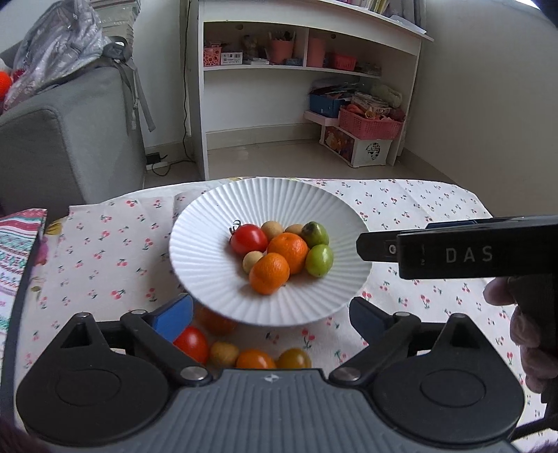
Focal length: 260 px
**Question:** What distance is the plate at pixel (209, 244) from the camera at? [cm]
**Answer:** The camera sees the plate at pixel (209, 244) at a depth of 27.9 centimetres.

**Question:** Relative to the camera, is pixel (92, 346) farther off than pixel (446, 241)?
**Answer:** No.

**Question:** Which is the more distant of pixel (166, 316) and pixel (149, 62)?
**Answer:** As for pixel (166, 316) and pixel (149, 62), the farther away is pixel (149, 62).

**Question:** please estimate depth for pixel (168, 37)
[cm]
**Answer:** Seen from the camera, pixel (168, 37) lies at a depth of 78.5 centimetres.

**Question:** Estimate the distance that separates pixel (168, 37) and the plate at pixel (209, 244). [cm]
**Answer:** The real-world distance between pixel (168, 37) and the plate at pixel (209, 244) is approximately 105.8 centimetres.

**Question:** 50 centimetres — is pixel (165, 127) closer than that to the camera?
**Answer:** No.

**Question:** Estimate depth: pixel (153, 121). [cm]
**Answer:** The camera is separated from pixel (153, 121) by 101.6 centimetres.

